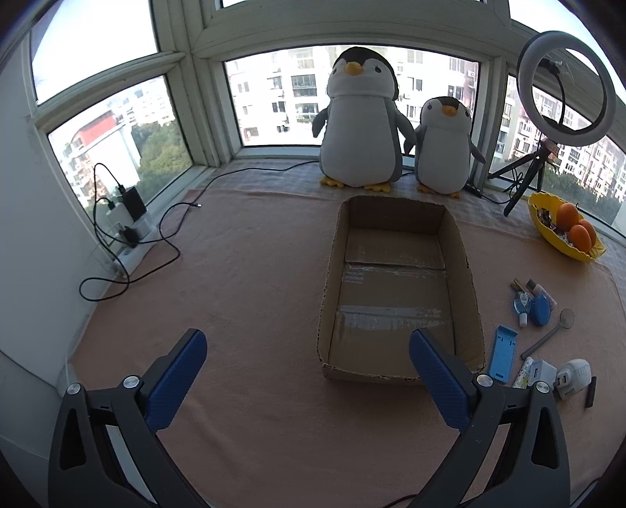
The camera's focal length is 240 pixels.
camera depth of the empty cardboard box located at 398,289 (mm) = 304
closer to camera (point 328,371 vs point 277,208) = point 328,371
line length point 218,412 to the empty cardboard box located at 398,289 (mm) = 274
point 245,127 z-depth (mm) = 618
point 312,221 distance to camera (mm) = 421
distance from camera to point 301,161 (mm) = 593
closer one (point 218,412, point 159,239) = point 218,412
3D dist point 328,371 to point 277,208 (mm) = 336
